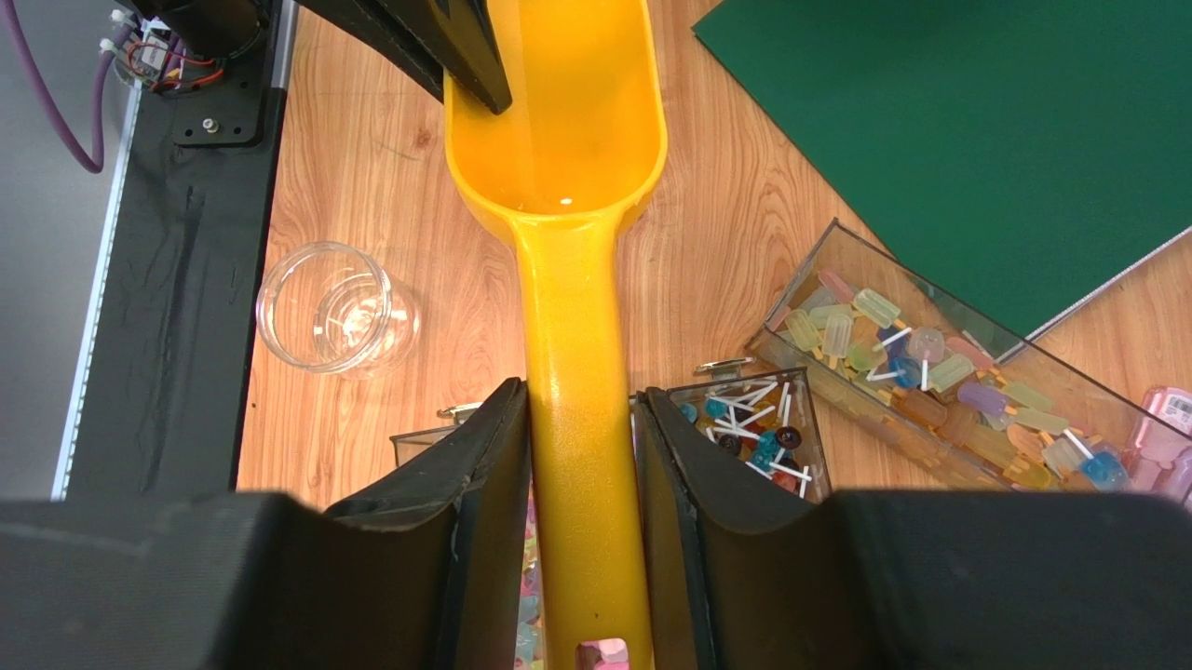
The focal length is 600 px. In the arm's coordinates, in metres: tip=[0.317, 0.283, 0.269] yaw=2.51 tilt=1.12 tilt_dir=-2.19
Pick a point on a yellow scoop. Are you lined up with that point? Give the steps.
Yellow scoop: at (556, 161)
Going straight down, the gripper lands at: (585, 402)
Gap right in the image ~ -0.009 m
Gap up in the image ~ 0.077 m
Image right, in the arm's axes = (cos(yaw), sin(yaw)) = (cos(2.51), sin(2.51)) = (-0.807, 0.590)
Image up, in the arm's axes = (-sin(yaw), cos(yaw)) = (-0.590, -0.807)
Move = gap right * image right + gap up * image up = -0.009 * (-0.807, 0.590) + 0.077 * (-0.590, -0.807) = (-0.038, -0.067) m
New position = tip + move = (0.317, 0.283) + (-0.038, -0.067) = (0.279, 0.216) m
Distance to move = sqrt((-0.038)**2 + (-0.067)**2) = 0.077 m
Lined up (within 0.02 m)? 0.077 >= 0.02, so no
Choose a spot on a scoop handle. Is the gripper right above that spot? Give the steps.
Scoop handle: at (585, 480)
Going straight down, the gripper lands at: (585, 402)
Gap right in the image ~ 0.001 m
Gap up in the image ~ -0.019 m
Image right, in the arm's axes = (cos(yaw), sin(yaw)) = (cos(2.51), sin(2.51)) = (-0.807, 0.590)
Image up, in the arm's axes = (-sin(yaw), cos(yaw)) = (-0.590, -0.807)
Move = gap right * image right + gap up * image up = 0.001 * (-0.807, 0.590) + (-0.019) * (-0.590, -0.807) = (0.010, 0.016) m
New position = tip + move = (0.317, 0.283) + (0.010, 0.016) = (0.327, 0.299) m
Distance to move = sqrt(0.010**2 + 0.016**2) = 0.019 m
Lined up (within 0.02 m)? 0.019 < 0.02, so yes
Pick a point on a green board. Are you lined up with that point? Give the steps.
Green board: at (987, 114)
Going straight down, the gripper lands at: (585, 402)
Gap right in the image ~ 0.257 m
Gap up in the image ~ 0.214 m
Image right, in the arm's axes = (cos(yaw), sin(yaw)) = (cos(2.51), sin(2.51)) = (-0.807, 0.590)
Image up, in the arm's axes = (-sin(yaw), cos(yaw)) = (-0.590, -0.807)
Move = gap right * image right + gap up * image up = 0.257 * (-0.807, 0.590) + 0.214 * (-0.590, -0.807) = (-0.334, -0.021) m
New position = tip + move = (0.317, 0.283) + (-0.334, -0.021) = (-0.017, 0.262) m
Distance to move = sqrt((-0.334)**2 + (-0.021)**2) = 0.335 m
Lined up (within 0.02 m)? 0.335 >= 0.02, so no
